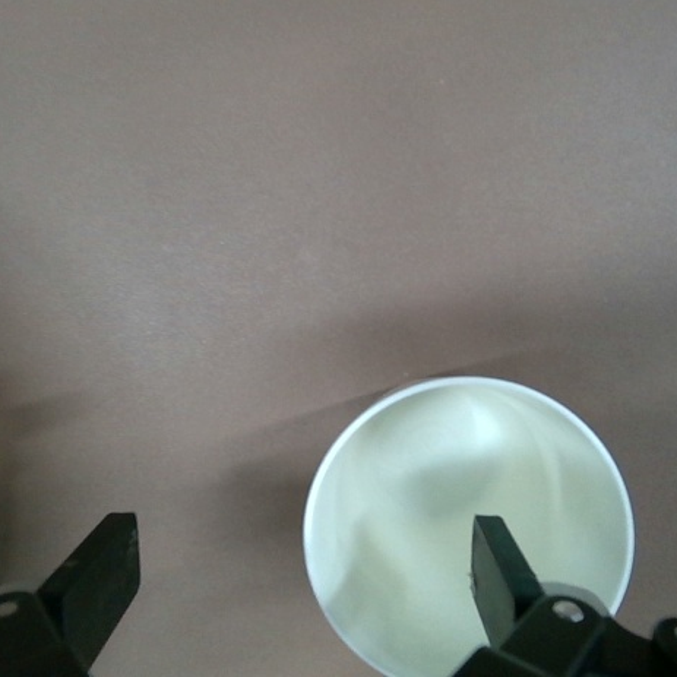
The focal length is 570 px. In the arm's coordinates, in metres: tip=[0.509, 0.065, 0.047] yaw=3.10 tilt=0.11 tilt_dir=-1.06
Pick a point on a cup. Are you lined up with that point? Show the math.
Cup: pixel (445, 451)
Spot straight below the gripper: (322, 495)
Error right in the picture: about 0.046 m
Error up in the picture: about 0.017 m
Picture right, in the arm's axes = (cos(yaw), sin(yaw)) = (cos(3.10), sin(3.10)) = (-0.999, 0.042)
Picture up, in the arm's axes = (-sin(yaw), cos(yaw)) = (-0.042, -0.999)
Move = error right * picture right + error up * picture up = 0.046 * (-0.999, 0.042) + 0.017 * (-0.042, -0.999) = (-0.047, -0.015) m
Target = tip + move = (0.509, 0.065) + (-0.047, -0.015) = (0.462, 0.050) m
Distance to move = sqrt((-0.047)^2 + (-0.015)^2) = 0.049 m
Lined up (within 0.02 m)? 0.049 >= 0.02, so no
